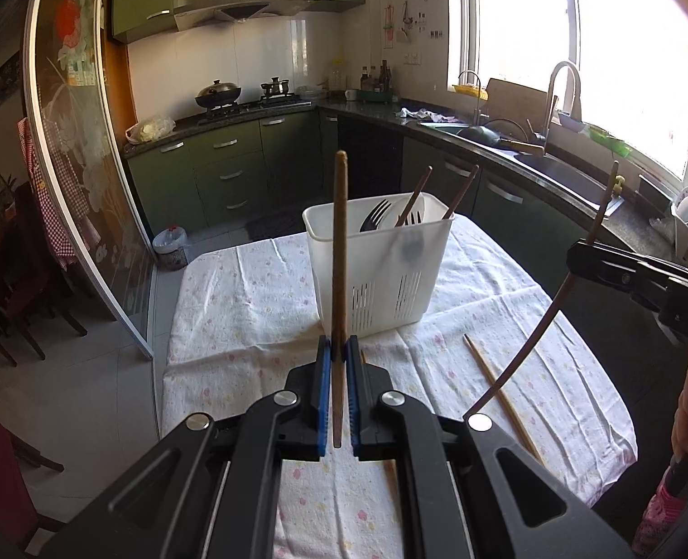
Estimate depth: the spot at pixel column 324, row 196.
2.05 m

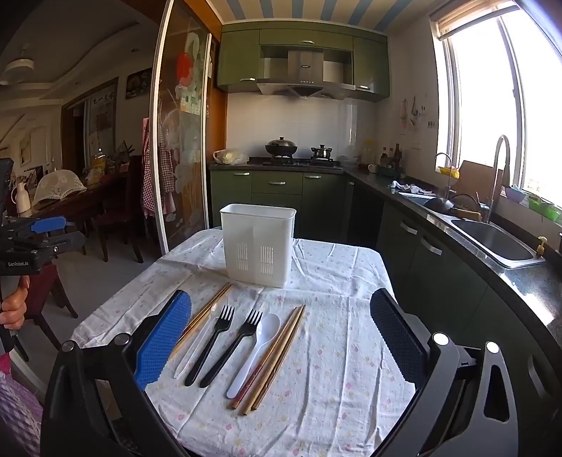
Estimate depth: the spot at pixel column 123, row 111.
2.23 m

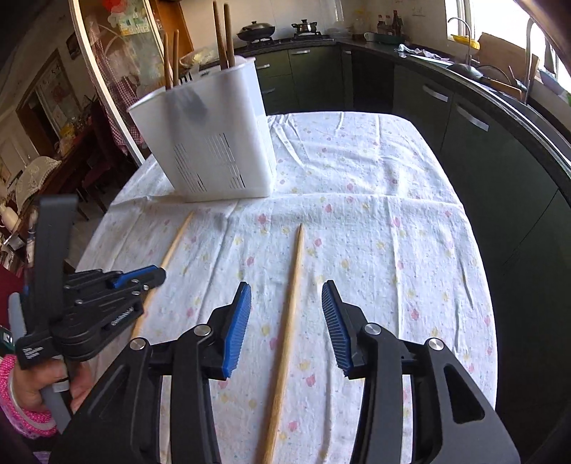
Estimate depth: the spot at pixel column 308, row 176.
0.28 m

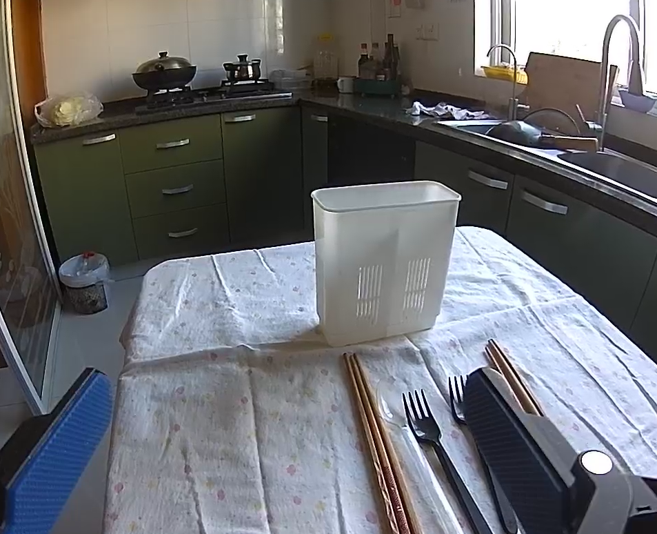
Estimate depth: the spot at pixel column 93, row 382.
0.10 m

